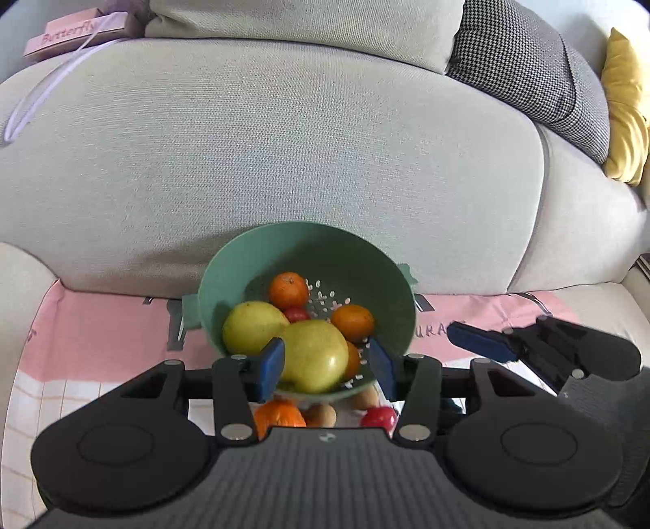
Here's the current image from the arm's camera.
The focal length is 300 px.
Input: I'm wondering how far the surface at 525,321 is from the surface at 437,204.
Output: roughly 251 mm
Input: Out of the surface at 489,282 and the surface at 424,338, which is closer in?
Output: the surface at 424,338
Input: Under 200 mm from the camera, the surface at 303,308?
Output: nope
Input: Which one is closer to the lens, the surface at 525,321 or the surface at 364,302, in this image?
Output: the surface at 364,302
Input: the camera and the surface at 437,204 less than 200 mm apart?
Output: nope
